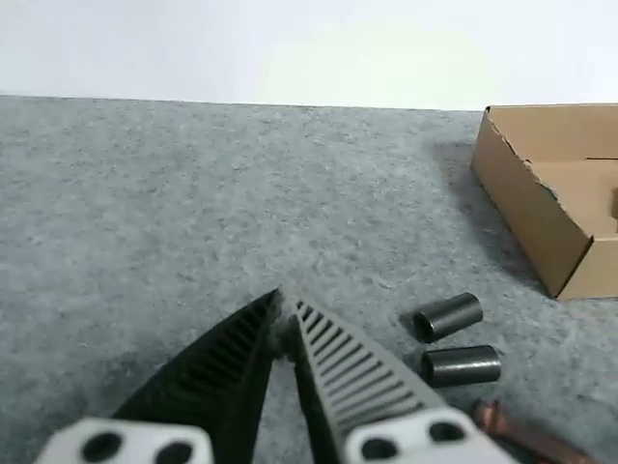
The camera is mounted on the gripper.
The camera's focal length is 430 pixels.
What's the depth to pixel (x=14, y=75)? 44.1 cm.
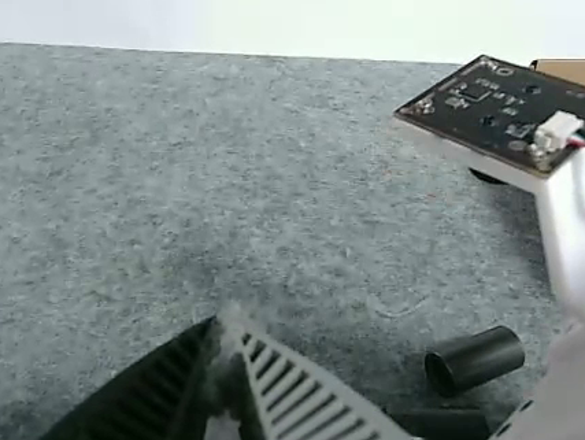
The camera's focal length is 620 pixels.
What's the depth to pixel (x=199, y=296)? 26.6 cm.
